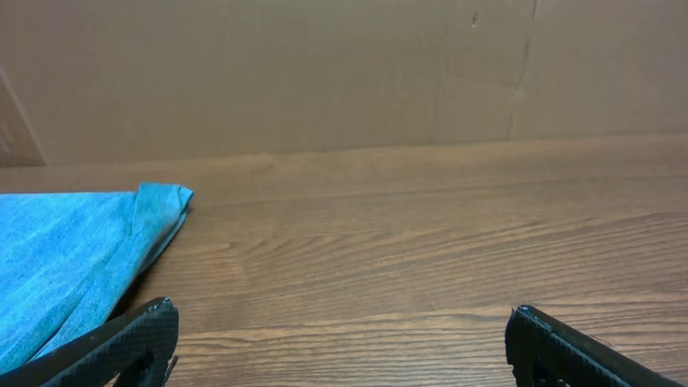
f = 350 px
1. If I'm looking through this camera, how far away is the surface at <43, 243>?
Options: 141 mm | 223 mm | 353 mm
353 mm
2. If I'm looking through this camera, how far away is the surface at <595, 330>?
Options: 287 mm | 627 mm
287 mm
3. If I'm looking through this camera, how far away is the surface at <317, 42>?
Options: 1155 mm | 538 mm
538 mm
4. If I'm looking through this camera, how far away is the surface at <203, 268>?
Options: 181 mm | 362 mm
362 mm
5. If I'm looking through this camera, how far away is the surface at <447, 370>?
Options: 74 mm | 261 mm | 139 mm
261 mm
